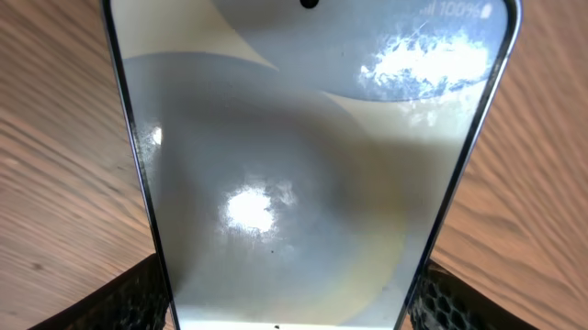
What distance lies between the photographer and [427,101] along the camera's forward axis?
0.200ft

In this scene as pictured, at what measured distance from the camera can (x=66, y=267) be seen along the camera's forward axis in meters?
0.17

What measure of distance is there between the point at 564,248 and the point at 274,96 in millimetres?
212

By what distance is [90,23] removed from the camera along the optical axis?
108 mm

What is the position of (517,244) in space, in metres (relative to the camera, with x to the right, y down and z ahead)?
(0.130, 0.046, 0.173)

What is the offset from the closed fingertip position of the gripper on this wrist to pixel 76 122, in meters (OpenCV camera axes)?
(-0.092, -0.052, 0.030)

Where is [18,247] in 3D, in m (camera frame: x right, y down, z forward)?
(-0.146, 0.043, 0.156)

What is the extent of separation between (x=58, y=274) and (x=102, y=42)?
13.7 cm

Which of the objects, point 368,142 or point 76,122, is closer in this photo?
point 368,142

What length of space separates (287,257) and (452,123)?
5.2 cm

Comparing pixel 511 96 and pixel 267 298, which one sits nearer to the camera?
pixel 267 298

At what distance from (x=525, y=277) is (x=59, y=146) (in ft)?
0.89

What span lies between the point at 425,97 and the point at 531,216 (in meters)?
0.15

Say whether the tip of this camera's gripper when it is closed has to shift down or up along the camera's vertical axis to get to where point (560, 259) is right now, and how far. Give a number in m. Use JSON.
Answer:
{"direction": "down", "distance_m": 0.024}

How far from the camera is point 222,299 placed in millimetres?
88

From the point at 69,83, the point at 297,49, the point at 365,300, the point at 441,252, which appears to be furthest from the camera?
the point at 441,252

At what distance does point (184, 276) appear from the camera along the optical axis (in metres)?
0.08

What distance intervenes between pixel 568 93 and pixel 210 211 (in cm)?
15.5

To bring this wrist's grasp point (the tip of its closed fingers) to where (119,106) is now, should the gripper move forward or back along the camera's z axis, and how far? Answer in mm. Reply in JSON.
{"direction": "forward", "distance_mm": 28}

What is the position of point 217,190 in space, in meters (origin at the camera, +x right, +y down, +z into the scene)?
(-0.019, 0.006, 0.072)

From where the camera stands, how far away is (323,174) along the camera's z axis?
0.07m

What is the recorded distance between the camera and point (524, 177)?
149 millimetres

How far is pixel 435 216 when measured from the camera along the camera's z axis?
73 millimetres

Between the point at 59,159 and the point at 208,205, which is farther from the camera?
the point at 59,159

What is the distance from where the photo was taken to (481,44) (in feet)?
0.18

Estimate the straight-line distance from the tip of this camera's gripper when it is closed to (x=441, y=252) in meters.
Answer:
0.12

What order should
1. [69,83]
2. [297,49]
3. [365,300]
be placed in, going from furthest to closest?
[69,83], [365,300], [297,49]
